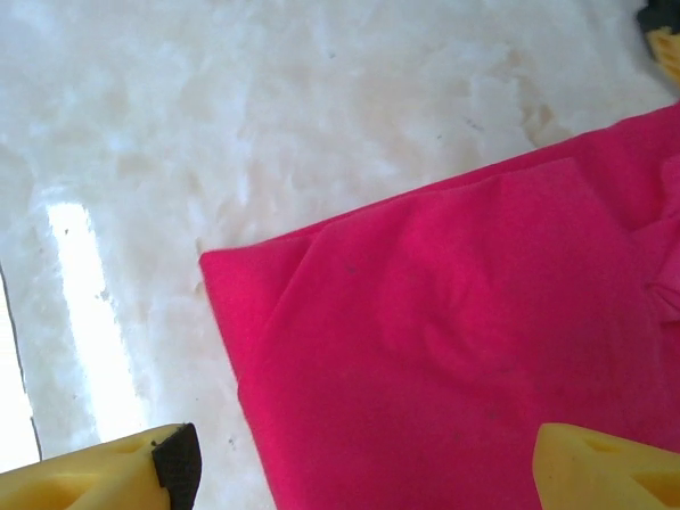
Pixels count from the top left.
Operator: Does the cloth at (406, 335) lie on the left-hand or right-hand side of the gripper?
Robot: right
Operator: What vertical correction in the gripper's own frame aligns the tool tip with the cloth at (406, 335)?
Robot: 3.7 cm down
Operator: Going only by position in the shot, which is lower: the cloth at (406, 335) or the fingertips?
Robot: the fingertips
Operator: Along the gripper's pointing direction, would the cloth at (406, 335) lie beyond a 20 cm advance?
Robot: nope
